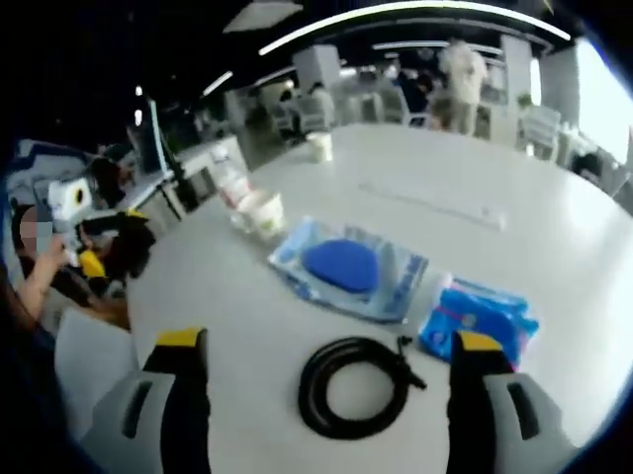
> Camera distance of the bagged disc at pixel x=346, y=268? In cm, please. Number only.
27.4
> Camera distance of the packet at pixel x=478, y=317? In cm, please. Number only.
16.6
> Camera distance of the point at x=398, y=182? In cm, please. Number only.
43.7
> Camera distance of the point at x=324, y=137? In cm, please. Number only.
55.8
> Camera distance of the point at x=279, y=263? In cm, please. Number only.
31.0
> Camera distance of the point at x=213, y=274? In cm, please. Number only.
33.5
